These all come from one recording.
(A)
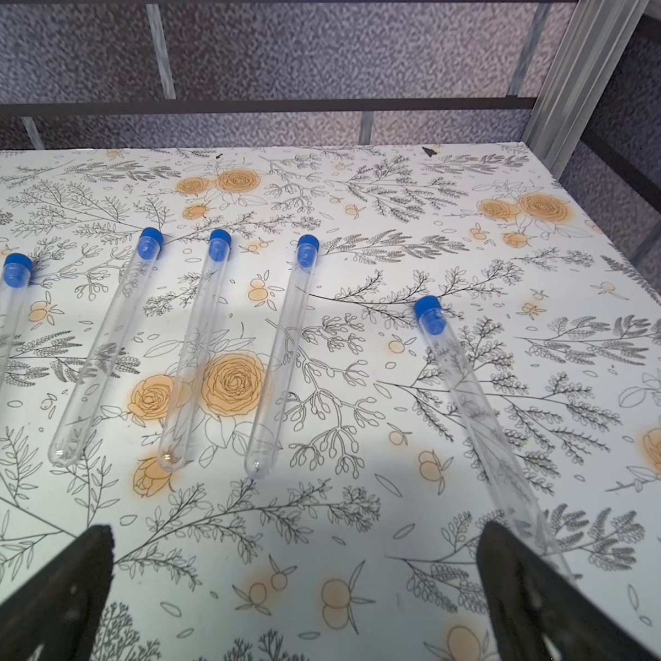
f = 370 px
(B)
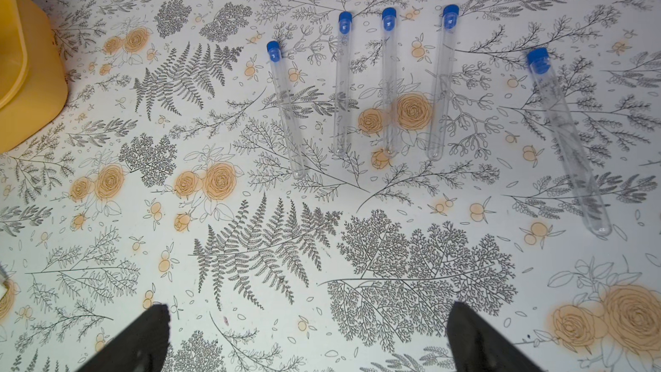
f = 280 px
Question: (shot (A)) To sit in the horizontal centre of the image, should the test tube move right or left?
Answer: right

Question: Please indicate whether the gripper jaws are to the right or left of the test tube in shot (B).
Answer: left

